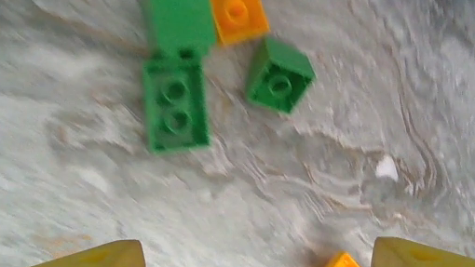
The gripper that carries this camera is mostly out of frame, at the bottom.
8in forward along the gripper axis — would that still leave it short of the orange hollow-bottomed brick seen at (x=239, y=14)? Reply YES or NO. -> NO
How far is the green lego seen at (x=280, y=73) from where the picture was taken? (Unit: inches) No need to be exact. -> 8in
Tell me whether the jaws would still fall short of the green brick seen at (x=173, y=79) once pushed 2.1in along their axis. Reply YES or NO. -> YES
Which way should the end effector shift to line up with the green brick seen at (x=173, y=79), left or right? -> left
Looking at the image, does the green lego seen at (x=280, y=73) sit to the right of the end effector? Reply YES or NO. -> YES
